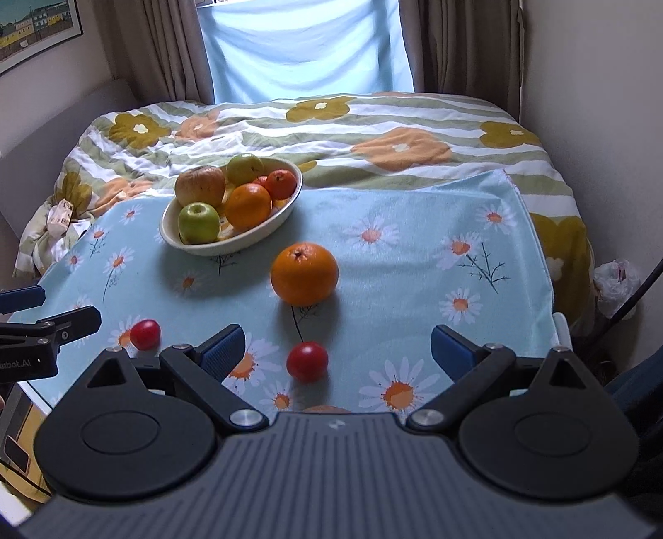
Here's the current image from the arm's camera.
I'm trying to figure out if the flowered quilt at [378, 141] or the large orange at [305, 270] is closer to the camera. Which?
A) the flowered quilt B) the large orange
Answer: B
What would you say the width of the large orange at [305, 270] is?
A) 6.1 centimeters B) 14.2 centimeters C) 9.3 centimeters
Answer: A
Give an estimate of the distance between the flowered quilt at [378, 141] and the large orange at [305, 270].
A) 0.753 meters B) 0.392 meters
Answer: A
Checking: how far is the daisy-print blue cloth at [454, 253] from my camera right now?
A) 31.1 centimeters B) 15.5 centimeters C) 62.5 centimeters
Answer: A
